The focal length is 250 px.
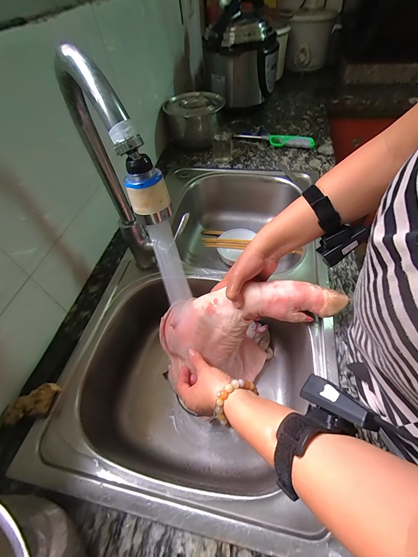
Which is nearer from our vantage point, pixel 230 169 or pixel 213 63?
pixel 230 169

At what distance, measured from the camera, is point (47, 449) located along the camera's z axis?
0.338 metres

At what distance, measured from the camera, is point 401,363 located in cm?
16.4

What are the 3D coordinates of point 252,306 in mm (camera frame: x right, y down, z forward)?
(68, 44, 393)

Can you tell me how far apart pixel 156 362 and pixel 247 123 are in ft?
2.879

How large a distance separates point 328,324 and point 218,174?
515mm

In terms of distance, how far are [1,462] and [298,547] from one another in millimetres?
379

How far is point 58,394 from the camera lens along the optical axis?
1.236 feet

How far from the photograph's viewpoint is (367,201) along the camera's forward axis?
0.331 m

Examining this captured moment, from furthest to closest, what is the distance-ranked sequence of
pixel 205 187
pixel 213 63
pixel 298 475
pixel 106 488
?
pixel 213 63, pixel 205 187, pixel 106 488, pixel 298 475

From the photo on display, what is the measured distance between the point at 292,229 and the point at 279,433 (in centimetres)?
26.0

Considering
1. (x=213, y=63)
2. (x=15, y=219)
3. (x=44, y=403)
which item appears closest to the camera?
(x=44, y=403)

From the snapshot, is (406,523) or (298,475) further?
(298,475)

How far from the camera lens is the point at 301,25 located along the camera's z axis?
3.402 ft

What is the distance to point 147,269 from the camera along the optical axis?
0.525 metres

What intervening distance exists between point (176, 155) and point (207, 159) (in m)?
0.110

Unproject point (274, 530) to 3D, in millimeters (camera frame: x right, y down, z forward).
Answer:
(74, 283, 284)

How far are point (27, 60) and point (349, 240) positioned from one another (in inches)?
19.28

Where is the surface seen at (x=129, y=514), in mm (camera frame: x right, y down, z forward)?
(-94, 278, 299)

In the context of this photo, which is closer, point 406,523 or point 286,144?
point 406,523

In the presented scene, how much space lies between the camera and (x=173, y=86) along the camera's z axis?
88.6 centimetres

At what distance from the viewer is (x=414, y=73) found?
991 millimetres

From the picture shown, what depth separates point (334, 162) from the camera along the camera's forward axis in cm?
73.4
